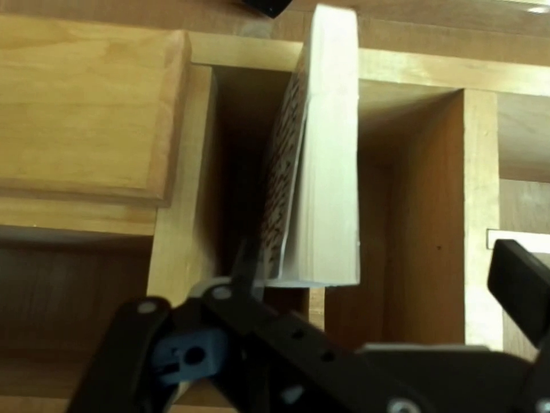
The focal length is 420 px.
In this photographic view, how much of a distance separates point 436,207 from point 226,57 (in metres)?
0.14

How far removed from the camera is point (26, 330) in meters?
0.32

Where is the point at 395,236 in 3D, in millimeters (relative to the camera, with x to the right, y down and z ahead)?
(89, 22, 307)

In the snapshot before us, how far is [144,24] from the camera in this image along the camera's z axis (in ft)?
1.22

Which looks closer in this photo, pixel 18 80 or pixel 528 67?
pixel 18 80

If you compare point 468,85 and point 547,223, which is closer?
point 468,85

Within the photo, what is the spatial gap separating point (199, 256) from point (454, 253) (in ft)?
0.42

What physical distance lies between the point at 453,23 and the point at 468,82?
0.20 m

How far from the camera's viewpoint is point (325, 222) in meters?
0.14

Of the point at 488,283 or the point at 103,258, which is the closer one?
the point at 488,283

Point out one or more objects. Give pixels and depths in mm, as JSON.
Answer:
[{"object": "shelf", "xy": [425, 224], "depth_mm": 248}, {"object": "book", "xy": [330, 171], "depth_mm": 148}, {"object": "knobbed drawer", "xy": [46, 108], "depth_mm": 184}]

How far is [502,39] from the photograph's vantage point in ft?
1.24

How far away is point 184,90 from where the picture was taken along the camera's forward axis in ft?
0.67

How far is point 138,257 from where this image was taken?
32.4 centimetres

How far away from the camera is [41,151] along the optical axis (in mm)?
181

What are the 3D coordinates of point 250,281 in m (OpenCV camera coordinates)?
(-0.007, 0.023, 0.127)

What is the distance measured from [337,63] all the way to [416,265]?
14.9cm

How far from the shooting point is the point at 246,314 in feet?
0.34
